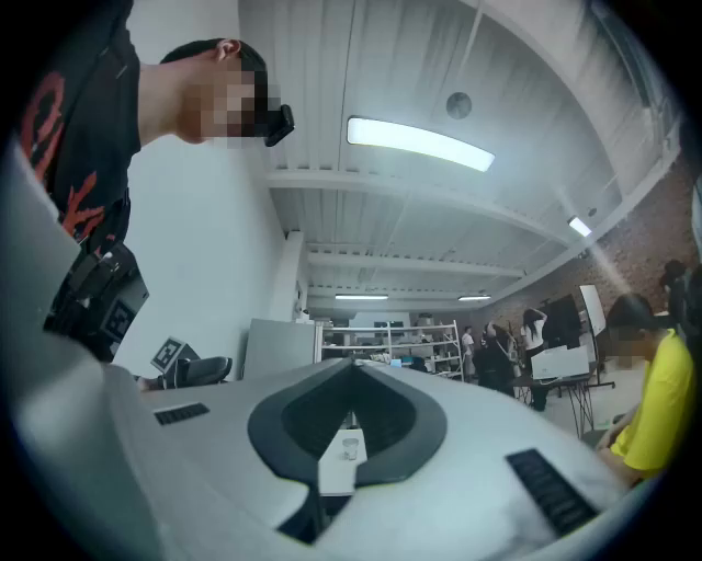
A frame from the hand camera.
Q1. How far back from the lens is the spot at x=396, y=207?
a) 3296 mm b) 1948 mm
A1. b

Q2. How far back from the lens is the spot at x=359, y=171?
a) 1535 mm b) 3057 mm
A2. a

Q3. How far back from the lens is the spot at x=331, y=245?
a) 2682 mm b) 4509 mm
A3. a

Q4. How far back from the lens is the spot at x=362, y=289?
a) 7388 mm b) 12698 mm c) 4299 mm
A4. c

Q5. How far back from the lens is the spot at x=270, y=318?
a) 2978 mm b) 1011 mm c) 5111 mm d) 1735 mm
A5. d

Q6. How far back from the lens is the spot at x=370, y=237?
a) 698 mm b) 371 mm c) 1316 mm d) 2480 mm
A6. d

